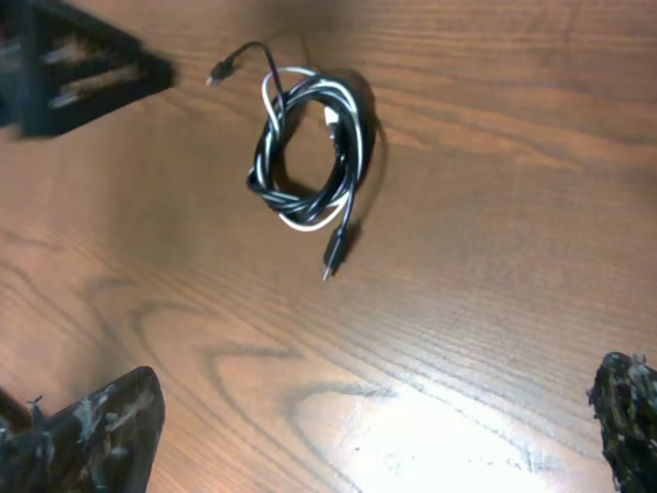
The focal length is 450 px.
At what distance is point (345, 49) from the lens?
0.37 m

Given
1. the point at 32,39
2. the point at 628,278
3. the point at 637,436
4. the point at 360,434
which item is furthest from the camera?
the point at 360,434

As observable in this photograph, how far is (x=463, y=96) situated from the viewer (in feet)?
1.02

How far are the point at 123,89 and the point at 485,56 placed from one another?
0.766 feet

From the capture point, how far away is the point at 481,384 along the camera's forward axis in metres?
0.28

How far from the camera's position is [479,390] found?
28.2 centimetres

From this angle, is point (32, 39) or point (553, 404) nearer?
point (32, 39)

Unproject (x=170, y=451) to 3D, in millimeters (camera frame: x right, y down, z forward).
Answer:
(-146, 191, 427)

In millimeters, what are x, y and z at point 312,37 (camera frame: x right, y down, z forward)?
(-13, -184, 391)

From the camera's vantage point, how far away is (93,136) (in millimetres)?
556

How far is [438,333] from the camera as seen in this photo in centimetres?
30.1

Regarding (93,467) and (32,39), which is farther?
(32,39)

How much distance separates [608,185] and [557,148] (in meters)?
0.04

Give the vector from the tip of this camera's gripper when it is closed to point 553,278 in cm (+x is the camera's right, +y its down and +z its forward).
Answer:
(13.2, -1.4, 17.0)

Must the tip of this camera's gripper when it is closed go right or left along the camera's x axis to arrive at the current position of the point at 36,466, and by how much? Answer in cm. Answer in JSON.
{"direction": "left", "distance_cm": 4.9}

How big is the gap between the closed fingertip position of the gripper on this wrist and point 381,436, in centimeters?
24.5

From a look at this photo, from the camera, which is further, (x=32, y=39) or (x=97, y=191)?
(x=97, y=191)

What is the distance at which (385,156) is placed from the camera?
33.9 cm

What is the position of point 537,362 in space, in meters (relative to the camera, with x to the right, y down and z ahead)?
(0.130, 0.072, 0.265)

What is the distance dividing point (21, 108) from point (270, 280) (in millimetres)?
212

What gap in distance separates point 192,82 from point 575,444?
18.14 inches

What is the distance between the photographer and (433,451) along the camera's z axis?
29.4 cm

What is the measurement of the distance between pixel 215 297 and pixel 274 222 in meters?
0.09

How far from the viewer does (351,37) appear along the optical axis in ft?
1.21

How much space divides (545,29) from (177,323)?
396mm

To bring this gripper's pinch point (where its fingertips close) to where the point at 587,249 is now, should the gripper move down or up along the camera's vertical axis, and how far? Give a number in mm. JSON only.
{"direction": "up", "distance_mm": 32}

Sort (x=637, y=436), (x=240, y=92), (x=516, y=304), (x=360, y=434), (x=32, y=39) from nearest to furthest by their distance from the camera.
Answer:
(x=637, y=436) → (x=32, y=39) → (x=516, y=304) → (x=360, y=434) → (x=240, y=92)
